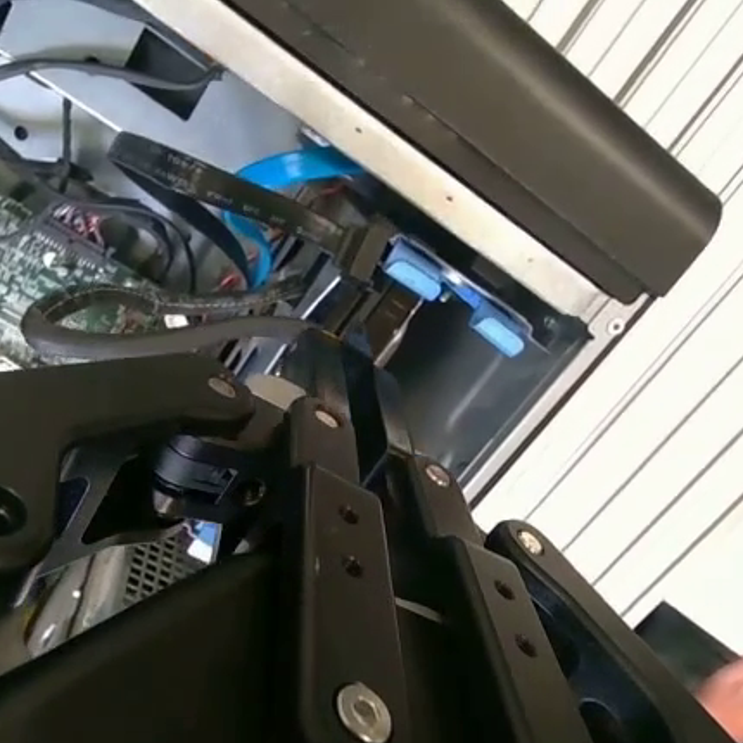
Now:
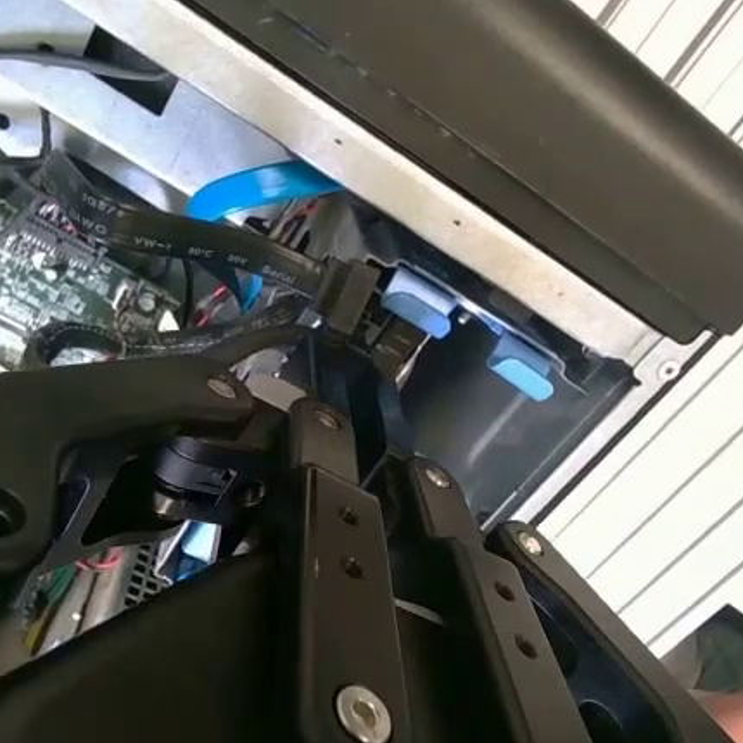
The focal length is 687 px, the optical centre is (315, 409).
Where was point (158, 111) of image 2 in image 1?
[185, 117]
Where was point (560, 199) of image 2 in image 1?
[530, 182]
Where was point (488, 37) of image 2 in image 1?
[475, 53]
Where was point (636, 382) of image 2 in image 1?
[590, 337]
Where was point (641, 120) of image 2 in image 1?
[590, 122]
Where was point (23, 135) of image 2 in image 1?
[40, 145]
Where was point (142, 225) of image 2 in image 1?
[211, 182]
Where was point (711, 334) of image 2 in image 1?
[647, 296]
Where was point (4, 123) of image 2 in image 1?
[22, 134]
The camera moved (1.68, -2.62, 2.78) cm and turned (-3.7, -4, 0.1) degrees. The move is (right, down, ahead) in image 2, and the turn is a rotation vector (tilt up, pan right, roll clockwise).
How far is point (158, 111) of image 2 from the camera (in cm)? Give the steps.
In image 1: (185, 117)
Lens distortion: small
With the camera's turn undone = (185, 117) rotated by (3.7, 4, -0.1) degrees = (230, 67)
Parallax in x = 230 - 158 = 72 px
Pixels from centre = 230 - 315 = -85 px
Depth = (focal length * move right - pixels from centre * move ahead) / parallax = (687 * 1.68 - (-85) * 2.78) / 72 = (1154.16 - (-236.3)) / 72 = 1390.46 / 72 = 19.3 cm
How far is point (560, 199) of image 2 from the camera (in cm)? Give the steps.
In image 1: (530, 182)
Lens distortion: small
With the camera's turn undone = (530, 182) rotated by (3.7, 4, -0.1) degrees = (589, 125)
Parallax in y = 125 - 199 = -74 px
Pixels from centre = 125 - 409 = -284 px
Depth = (focal length * move down - pixels from centre * move ahead) / parallax = (687 * (-2.62) - (-284) * 2.78) / (-74) = (-1799.94 - (-789.52)) / (-74) = -1010.42 / (-74) = 13.7 cm
